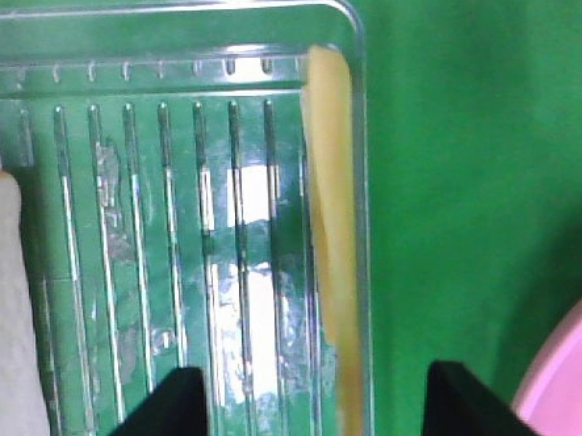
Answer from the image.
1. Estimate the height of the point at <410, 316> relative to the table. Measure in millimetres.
About 0 millimetres.
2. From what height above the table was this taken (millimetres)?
About 201 millimetres.
